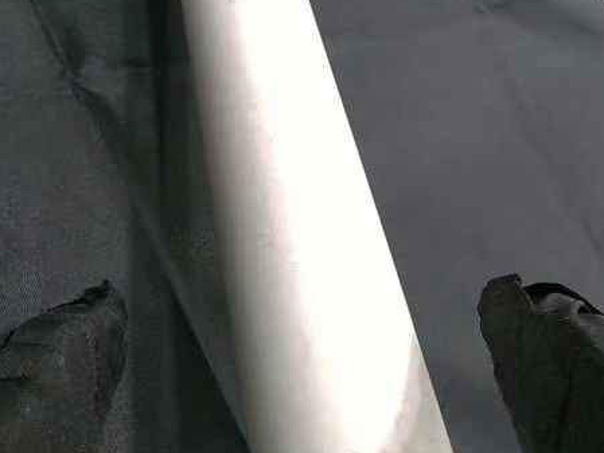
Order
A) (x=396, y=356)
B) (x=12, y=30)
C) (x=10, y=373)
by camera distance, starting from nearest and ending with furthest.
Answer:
(x=10, y=373)
(x=396, y=356)
(x=12, y=30)

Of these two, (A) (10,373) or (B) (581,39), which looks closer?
(A) (10,373)

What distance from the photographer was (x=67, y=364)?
0.238 feet

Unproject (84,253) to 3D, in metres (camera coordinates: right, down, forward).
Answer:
(-0.052, 0.007, 0.127)

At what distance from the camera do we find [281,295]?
102mm

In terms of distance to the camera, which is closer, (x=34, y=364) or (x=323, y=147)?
(x=34, y=364)

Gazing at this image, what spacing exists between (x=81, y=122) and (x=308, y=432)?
0.099 m

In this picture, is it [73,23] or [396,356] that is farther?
[73,23]

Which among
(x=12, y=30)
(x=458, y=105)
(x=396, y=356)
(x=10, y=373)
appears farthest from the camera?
(x=458, y=105)

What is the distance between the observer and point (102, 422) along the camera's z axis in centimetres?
8.5

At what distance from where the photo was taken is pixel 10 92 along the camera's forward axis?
132 millimetres

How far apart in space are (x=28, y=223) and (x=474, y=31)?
21.0 centimetres

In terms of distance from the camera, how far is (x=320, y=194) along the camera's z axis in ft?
0.379

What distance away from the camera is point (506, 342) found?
9.4 cm

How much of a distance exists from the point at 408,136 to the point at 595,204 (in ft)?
0.359

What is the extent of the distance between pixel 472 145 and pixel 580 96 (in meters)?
0.098

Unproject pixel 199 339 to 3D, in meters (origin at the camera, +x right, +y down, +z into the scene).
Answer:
(-0.025, 0.028, 0.134)

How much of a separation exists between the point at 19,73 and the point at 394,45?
0.142m

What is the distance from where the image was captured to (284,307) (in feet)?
0.330

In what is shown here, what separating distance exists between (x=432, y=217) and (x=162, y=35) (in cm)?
10.9

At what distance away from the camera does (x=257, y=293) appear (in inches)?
4.12

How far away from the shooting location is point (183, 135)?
0.155 metres

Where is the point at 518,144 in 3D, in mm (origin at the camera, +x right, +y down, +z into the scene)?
(92, -35, 242)
